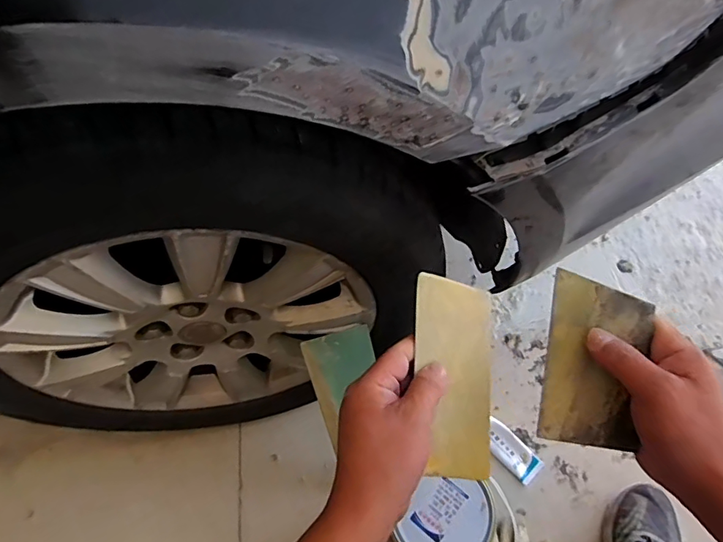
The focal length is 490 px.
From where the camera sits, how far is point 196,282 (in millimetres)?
539

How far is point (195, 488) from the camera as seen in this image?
0.865m

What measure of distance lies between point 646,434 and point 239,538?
0.711 metres

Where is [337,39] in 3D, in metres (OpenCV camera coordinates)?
(-0.014, -0.135, 0.292)

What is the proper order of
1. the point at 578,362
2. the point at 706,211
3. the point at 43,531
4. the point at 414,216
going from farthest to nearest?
the point at 706,211, the point at 43,531, the point at 414,216, the point at 578,362

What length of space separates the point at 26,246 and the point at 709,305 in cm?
120.8

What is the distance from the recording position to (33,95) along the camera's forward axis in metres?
0.276

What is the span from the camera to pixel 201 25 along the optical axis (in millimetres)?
267

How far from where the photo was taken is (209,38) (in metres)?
0.273

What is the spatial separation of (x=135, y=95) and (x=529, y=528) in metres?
0.848

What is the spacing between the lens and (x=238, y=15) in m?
0.269

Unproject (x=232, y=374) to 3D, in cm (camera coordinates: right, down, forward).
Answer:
(-20.2, 16.4, 76.9)

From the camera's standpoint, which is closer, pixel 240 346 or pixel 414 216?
pixel 414 216

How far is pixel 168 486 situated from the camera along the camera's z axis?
0.867 metres

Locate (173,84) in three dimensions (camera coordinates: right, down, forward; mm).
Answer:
(-109, -108, 291)

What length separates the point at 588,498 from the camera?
81.5 cm

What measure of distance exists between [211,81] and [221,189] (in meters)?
0.153

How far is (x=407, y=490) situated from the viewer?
32.4cm

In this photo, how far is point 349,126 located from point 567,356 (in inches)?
9.59

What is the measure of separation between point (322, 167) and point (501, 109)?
0.164m

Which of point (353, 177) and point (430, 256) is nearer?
point (353, 177)

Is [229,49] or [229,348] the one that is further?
[229,348]

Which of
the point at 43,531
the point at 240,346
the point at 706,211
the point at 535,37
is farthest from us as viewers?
the point at 706,211
